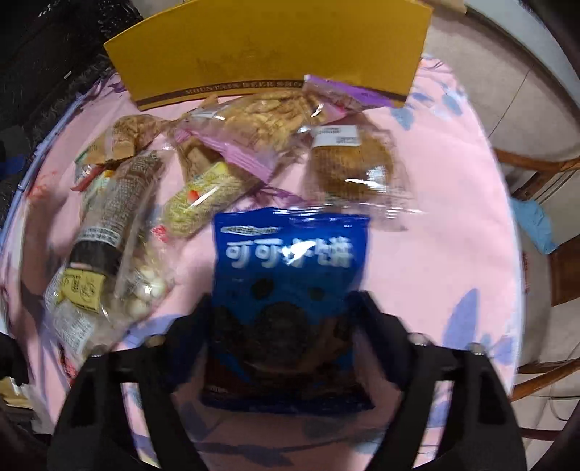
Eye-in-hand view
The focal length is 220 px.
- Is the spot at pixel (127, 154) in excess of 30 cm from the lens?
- No.
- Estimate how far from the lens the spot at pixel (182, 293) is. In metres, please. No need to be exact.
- 0.13 m.
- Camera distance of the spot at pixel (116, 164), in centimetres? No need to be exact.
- 14 cm.
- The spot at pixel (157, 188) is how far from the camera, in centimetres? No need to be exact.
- 16 cm.
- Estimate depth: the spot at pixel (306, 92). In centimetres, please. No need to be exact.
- 13 cm.
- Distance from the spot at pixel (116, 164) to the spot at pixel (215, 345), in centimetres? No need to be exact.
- 17 cm.
